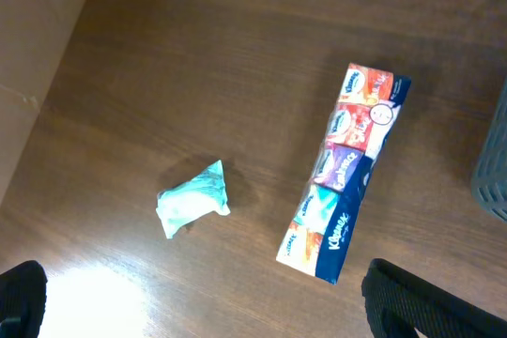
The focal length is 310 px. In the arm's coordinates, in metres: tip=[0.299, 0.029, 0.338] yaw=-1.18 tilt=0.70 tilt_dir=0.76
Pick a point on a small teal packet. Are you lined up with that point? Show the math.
Small teal packet: at (198, 197)
Spot straight below the gripper: (285, 241)
Offset right in the picture ≈ -0.119 m
Offset up in the picture ≈ 0.057 m
Picture right, in the arm's axes = (cos(yaw), sin(yaw)) = (cos(-1.18), sin(-1.18)) = (0.381, -0.925)
Picture up, in the arm's axes = (-sin(yaw), cos(yaw)) = (0.925, 0.381)
Move = offset right × picture right + offset up × picture up = -0.119 × (0.381, -0.925) + 0.057 × (0.925, 0.381) = (0.007, 0.132) m
New position = tip + move = (0.299, 0.029) + (0.007, 0.132) = (0.306, 0.161) m
Distance to move = √(0.007² + 0.132²) = 0.132 m
Lined up (within 0.02 m)? 0.132 ≥ 0.02, so no
